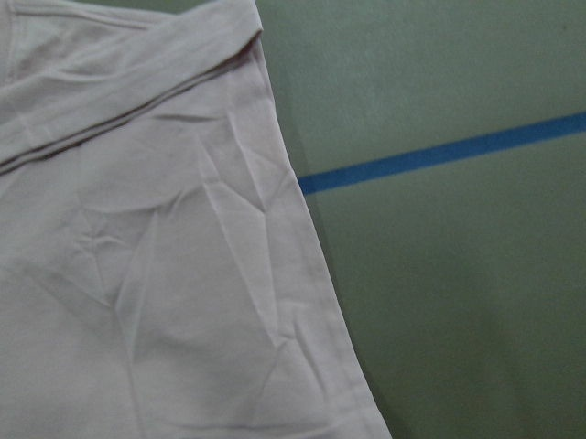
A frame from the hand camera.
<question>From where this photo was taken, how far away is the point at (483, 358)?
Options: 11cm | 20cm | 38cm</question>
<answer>20cm</answer>
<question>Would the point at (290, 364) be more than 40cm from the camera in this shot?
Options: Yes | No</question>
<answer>No</answer>
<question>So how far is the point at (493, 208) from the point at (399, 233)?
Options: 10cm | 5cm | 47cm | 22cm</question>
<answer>5cm</answer>
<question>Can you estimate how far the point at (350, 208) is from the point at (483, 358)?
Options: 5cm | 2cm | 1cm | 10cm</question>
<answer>10cm</answer>
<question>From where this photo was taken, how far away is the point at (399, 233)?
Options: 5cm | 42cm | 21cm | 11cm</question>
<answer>21cm</answer>
